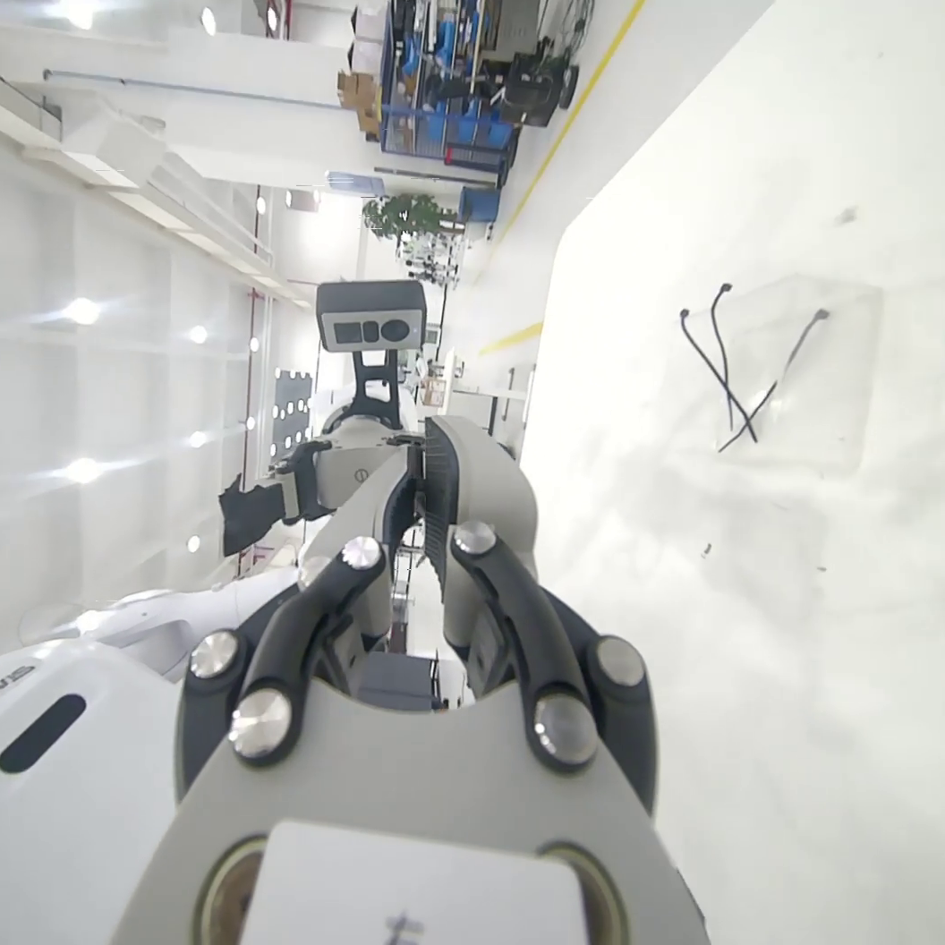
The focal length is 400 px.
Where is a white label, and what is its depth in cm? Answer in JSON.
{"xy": [328, 884], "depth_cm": 4.5}
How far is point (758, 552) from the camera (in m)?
0.233
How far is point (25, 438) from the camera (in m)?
3.949
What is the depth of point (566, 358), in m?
0.579
